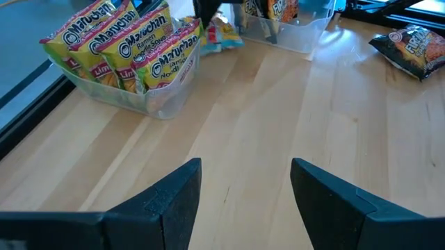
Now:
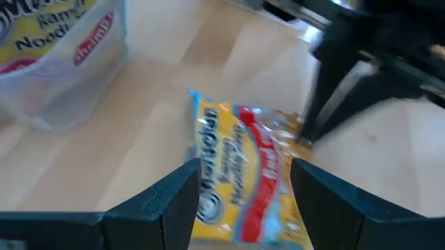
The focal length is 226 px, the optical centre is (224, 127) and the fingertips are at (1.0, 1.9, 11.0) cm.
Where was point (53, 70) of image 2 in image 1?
[171, 87]
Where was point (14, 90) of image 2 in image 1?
[154, 97]
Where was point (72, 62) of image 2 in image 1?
[178, 83]
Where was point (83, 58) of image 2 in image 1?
[181, 81]
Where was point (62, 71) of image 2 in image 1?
[175, 87]
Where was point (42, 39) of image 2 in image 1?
[169, 73]
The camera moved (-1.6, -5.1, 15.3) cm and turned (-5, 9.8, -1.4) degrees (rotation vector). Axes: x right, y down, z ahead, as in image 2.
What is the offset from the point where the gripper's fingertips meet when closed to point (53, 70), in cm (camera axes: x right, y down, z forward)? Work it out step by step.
Same point in image 1: (171, 87)
Lens distortion: small
With the camera's turn undone = (171, 87) rotated by (5, -9.8, 1.4) degrees = (128, 61)
Disparity in x = 128 - 53 = 75 px
Pixels from centre = 128 - 224 = -96 px
Depth = (focal length * move right - pixels from centre * move ahead) / disparity = (226 * (-1.6) - (-96) * 15.3) / 75 = (-361.6 - (-1468.8)) / 75 = 1107.2 / 75 = 14.8 cm
Right of the camera = (x - centre x) * depth / focal length = (53 - 224) * 14.8 / 226 = -11.2 cm
Down from the camera = (y - centre y) * depth / focal length = (70 - 127) * 14.8 / 226 = -3.7 cm
Offset = (right, down, depth) - fingertips = (-11.2, -3.7, 14.8) - (1.0, 1.9, 11.0) = (-12.2, -5.6, 3.8) cm
Between the fingers? no
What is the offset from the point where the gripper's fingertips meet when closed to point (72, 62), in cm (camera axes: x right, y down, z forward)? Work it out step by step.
Same point in image 1: (178, 83)
Lens distortion: small
With the camera's turn undone = (178, 83) rotated by (5, -9.8, 1.4) degrees = (136, 57)
Disparity in x = 136 - 72 = 64 px
Pixels from centre = 136 - 224 = -88 px
Depth = (focal length * move right - pixels from centre * move ahead) / disparity = (226 * (-1.6) - (-88) * 15.3) / 64 = (-361.6 - (-1346.4)) / 64 = 984.8 / 64 = 15.4 cm
Right of the camera ~ -10.5 cm
Down from the camera ~ -4.5 cm
Offset = (right, down, depth) - fingertips = (-10.5, -4.5, 15.4) - (1.0, 1.9, 11.0) = (-11.5, -6.4, 4.4) cm
Between the fingers? no
